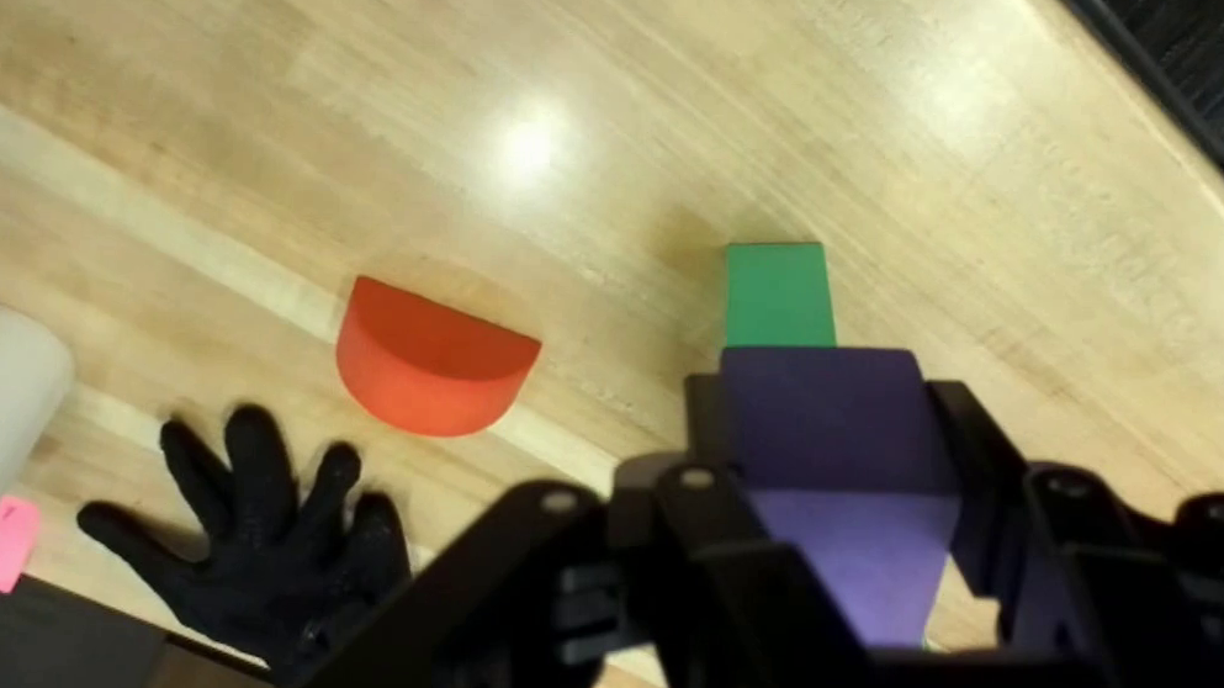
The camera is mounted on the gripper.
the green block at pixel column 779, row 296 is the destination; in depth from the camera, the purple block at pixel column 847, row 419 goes farther
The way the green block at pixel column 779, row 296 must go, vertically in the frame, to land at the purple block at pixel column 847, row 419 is down.
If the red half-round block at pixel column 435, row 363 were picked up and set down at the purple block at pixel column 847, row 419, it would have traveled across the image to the right.
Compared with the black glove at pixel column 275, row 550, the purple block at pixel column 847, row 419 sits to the right in the photo.
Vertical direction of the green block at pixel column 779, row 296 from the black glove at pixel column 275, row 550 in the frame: up
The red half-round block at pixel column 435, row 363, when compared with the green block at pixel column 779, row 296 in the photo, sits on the left.
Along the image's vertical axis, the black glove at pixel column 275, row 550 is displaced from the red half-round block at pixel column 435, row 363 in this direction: down.
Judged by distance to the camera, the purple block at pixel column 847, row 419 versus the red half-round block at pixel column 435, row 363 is closer.
